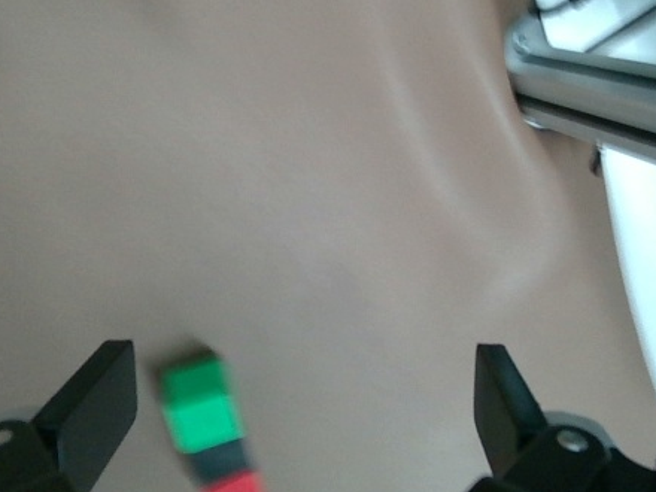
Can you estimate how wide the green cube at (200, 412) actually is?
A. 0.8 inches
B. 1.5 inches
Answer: B
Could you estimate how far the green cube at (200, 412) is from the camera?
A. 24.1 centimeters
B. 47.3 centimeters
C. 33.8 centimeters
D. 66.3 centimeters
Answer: C
